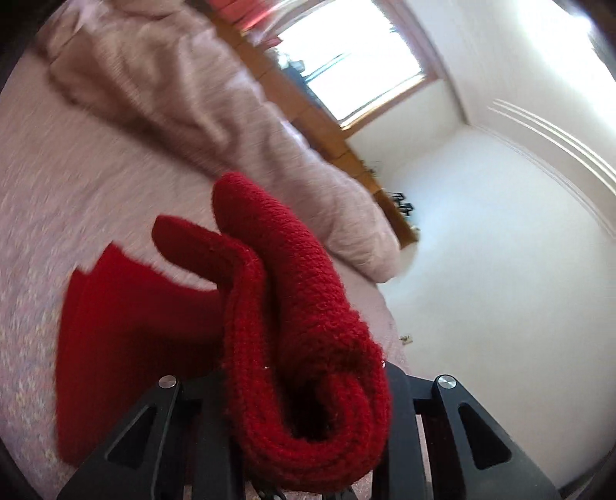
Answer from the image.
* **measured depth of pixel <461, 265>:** 1.7 metres
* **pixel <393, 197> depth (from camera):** 2.4 metres
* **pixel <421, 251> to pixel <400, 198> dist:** 0.6 metres
